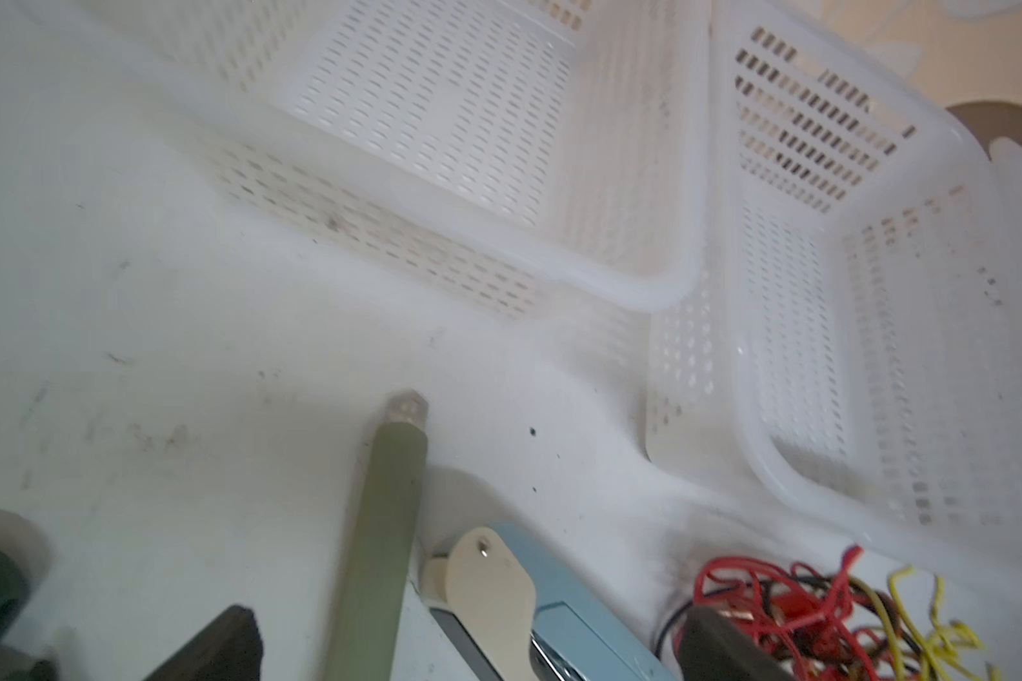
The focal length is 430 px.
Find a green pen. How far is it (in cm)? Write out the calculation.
Pixel: (382, 536)
Edge pixels: (338, 578), (404, 590)
Span in the image = sqrt((404 - 338)^2 + (590 - 578)^2) = 67 px
Real span: about 2.9 cm
Distance from the camera = focal length * real span / span in the image = 430 * 2.9 / 67 = 18.6 cm
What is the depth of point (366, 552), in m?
0.190
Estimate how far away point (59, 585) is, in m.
0.168
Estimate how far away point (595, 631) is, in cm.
19.4
